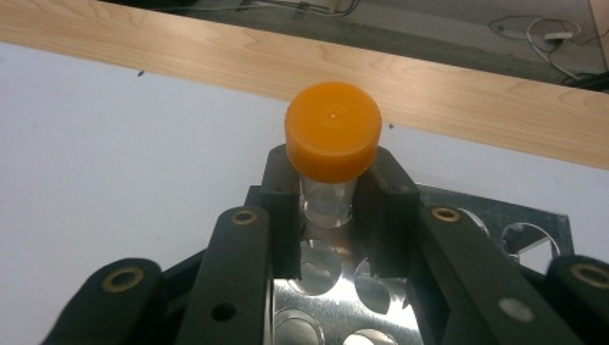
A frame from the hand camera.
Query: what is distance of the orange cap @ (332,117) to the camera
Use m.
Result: 0.057 meters
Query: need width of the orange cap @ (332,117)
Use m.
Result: 0.017 meters
